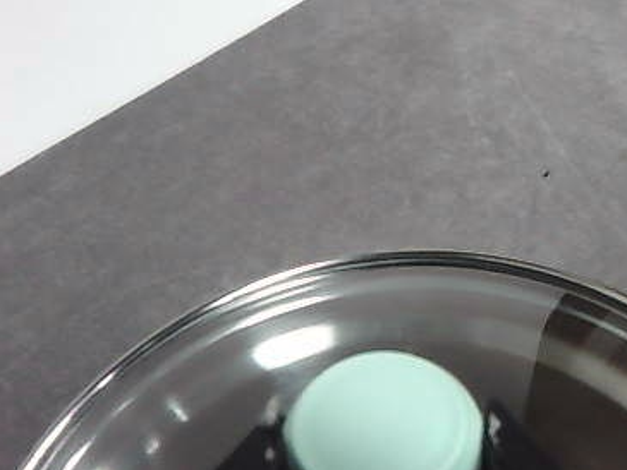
The camera sees the point at <184, 301> at a depth of 416 millimetres.
Comparing how far the point at <232, 165> and the point at <141, 285> are from the camera, the farther is the point at <232, 165>.
The point at <567, 103> sits 505 millimetres from the camera.
The camera sees the point at <435, 117> at a depth of 515 millimetres.
The Euclidean distance from the point at <435, 117> to the point at <184, 301> measures 211 millimetres.
